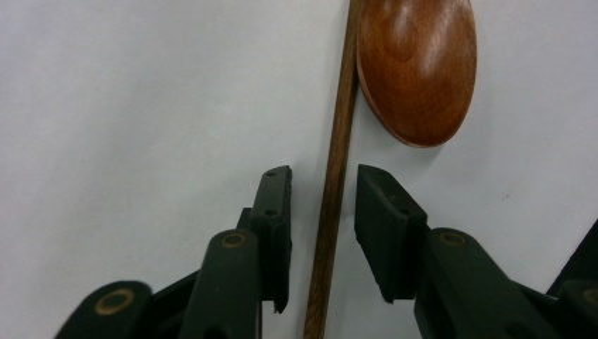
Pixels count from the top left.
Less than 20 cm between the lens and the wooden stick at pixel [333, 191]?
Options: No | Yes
Yes
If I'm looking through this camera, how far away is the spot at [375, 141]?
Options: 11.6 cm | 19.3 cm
11.6 cm
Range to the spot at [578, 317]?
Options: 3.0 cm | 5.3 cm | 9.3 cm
5.3 cm
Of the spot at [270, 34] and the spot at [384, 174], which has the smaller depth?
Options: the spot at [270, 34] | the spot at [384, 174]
the spot at [384, 174]
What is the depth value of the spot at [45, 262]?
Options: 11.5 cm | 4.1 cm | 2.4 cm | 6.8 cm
11.5 cm
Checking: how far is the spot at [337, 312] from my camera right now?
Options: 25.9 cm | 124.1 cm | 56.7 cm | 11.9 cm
11.9 cm
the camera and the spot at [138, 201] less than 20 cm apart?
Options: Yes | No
Yes
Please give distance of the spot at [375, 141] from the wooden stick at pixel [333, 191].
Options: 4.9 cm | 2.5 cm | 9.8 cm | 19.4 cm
2.5 cm
